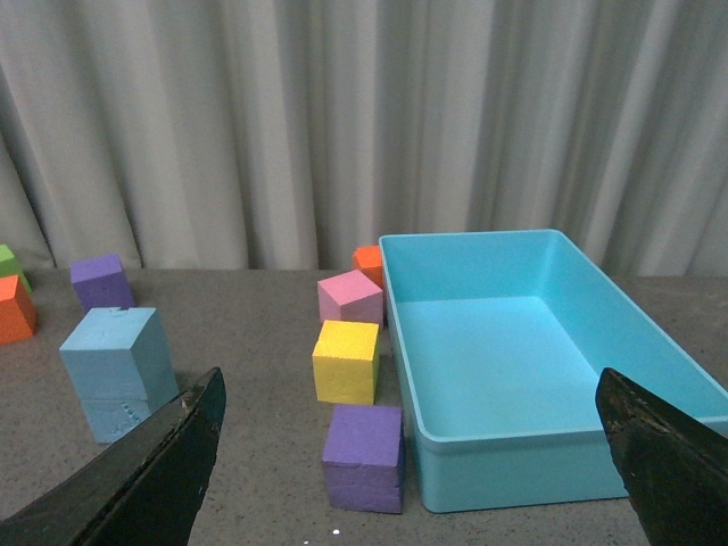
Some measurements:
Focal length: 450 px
What's the camera depth reading for the spot at pixel (17, 388) in cm?
=> Approximately 49.3 centimetres.
What's the camera depth reading for the spot at pixel (25, 192) in cm?
=> Approximately 68.2 centimetres.
What's the camera depth reading for the spot at pixel (225, 527) in cm?
=> Approximately 35.5 centimetres.
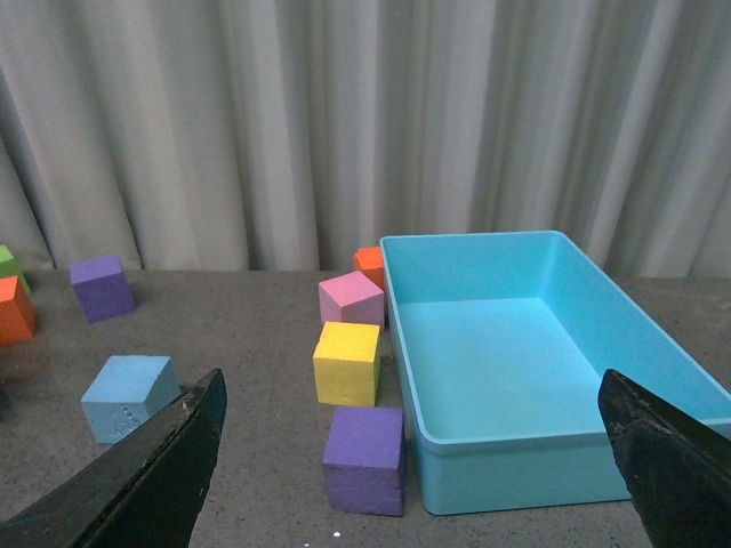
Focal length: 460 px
What's the camera depth reading for the spot at pixel (114, 327) in cm?
=> Approximately 59.3 centimetres.
What's the camera depth reading for the spot at pixel (428, 301) in cm?
=> Approximately 63.7 centimetres.
What's the camera depth reading for the spot at pixel (211, 94) in cm?
=> Approximately 59.5 centimetres.
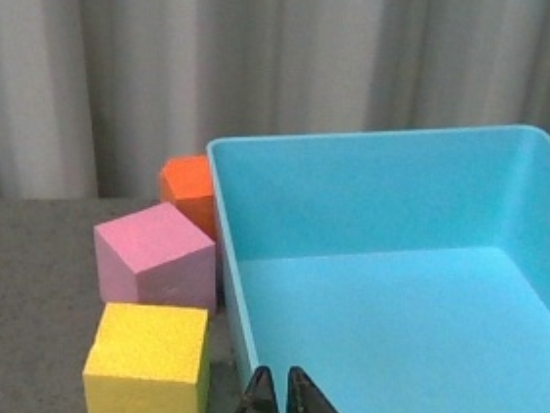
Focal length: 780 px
What's the camera depth reading for the spot at pixel (183, 337) in cm?
=> Approximately 41.6 centimetres.
What's the camera depth reading for the spot at pixel (439, 200) in cm?
=> Approximately 59.9 centimetres.
What's the camera depth reading for the spot at pixel (509, 280) in cm?
=> Approximately 58.8 centimetres.
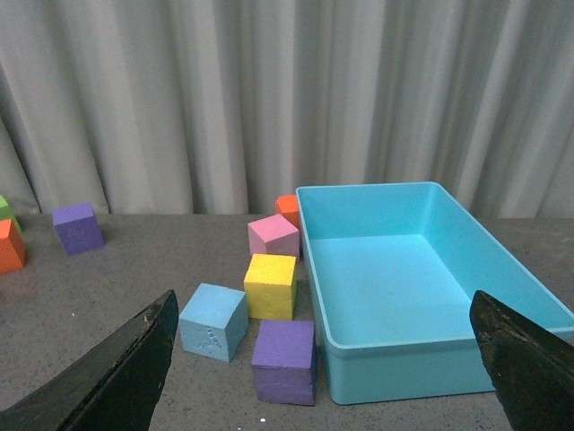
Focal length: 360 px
What's the camera depth reading for the spot at pixel (478, 65) in cm?
=> Approximately 61.9 centimetres.
What's the camera depth reading for the spot at pixel (134, 235) in cm?
=> Approximately 65.4 centimetres.
What's the camera depth reading for the spot at pixel (153, 101) in cm?
=> Approximately 60.6 centimetres.
